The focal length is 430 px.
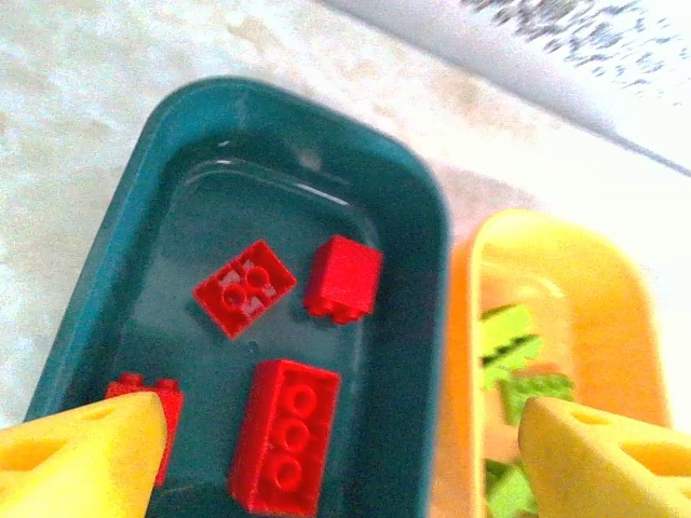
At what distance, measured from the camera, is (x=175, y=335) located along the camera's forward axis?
226 mm

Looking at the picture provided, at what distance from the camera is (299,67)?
310mm

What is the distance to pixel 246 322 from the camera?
8.63 inches

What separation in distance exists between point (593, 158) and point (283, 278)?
0.37 metres

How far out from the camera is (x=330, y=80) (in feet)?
1.05

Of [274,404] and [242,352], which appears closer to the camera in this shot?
[274,404]

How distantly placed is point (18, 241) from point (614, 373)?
38.4cm

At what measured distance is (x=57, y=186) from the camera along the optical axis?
0.737ft

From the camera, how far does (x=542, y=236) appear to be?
29.4 centimetres

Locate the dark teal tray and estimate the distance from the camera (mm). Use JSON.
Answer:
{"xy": [421, 325], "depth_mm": 229}

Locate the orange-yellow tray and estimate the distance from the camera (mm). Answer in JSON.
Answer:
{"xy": [583, 292], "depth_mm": 331}

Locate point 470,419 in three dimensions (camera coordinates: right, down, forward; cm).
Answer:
(6.7, 7.9, 21.4)

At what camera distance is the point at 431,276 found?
0.23 m

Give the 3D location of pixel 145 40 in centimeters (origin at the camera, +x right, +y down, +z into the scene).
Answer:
(-12.2, -14.1, 26.7)

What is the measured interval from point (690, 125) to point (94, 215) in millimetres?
573

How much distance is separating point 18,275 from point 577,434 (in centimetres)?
24.1

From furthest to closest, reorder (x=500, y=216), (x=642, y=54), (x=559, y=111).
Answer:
(x=559, y=111), (x=642, y=54), (x=500, y=216)

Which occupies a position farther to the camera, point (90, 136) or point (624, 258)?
point (624, 258)

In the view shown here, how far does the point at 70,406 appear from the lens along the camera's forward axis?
0.17 meters
